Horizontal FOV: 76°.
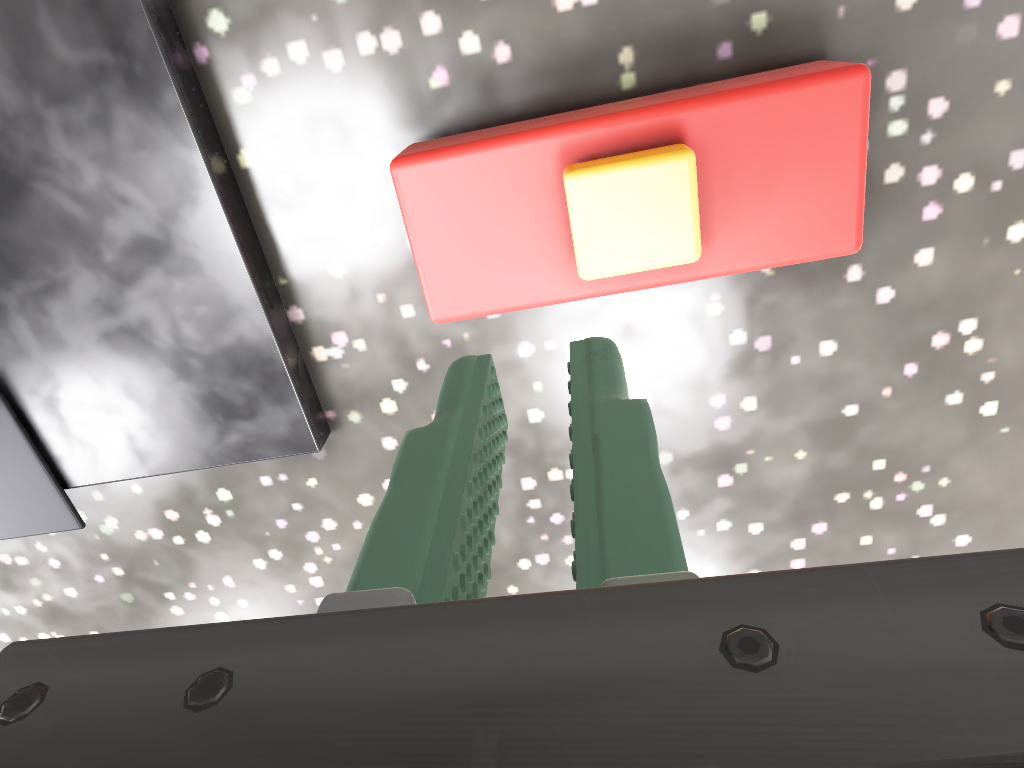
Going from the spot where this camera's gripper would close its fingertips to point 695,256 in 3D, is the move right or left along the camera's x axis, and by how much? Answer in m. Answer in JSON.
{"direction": "right", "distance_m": 0.067}

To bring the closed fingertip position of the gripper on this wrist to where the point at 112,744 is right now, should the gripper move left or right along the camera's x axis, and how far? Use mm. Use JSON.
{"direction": "left", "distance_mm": 42}

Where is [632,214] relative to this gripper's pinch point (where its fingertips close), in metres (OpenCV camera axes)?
(0.041, -0.066, 0.101)

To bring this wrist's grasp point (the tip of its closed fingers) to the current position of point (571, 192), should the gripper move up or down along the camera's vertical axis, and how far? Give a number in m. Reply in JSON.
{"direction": "up", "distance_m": 0.073}

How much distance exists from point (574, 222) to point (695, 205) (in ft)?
0.153

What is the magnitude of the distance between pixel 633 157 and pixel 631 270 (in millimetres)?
43

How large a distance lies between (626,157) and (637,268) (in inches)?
1.69

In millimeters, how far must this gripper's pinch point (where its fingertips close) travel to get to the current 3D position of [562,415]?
220

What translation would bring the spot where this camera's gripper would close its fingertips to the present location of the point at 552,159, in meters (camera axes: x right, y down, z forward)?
(0.010, -0.090, 0.110)

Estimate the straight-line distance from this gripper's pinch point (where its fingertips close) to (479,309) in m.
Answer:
0.146

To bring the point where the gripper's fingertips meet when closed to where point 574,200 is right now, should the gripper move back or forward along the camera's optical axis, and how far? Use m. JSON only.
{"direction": "forward", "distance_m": 0.100}

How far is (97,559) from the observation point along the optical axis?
0.436 meters

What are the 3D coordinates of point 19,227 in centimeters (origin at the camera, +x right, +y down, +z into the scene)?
(-23.2, -7.4, 30.9)

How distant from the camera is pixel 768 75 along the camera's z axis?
0.873 ft

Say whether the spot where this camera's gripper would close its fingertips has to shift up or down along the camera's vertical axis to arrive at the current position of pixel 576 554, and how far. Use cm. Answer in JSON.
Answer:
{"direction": "down", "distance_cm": 2.3}

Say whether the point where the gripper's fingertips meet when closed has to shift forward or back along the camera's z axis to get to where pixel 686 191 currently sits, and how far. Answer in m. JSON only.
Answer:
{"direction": "forward", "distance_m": 0.096}

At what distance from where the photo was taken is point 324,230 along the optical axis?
0.326 metres

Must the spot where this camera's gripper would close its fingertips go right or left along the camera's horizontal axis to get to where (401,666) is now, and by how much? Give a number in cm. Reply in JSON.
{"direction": "left", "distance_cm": 1.6}

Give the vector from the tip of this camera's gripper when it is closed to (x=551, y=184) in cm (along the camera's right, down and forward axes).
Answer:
(1.0, -8.1, 11.4)

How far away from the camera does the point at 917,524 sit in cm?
39.7
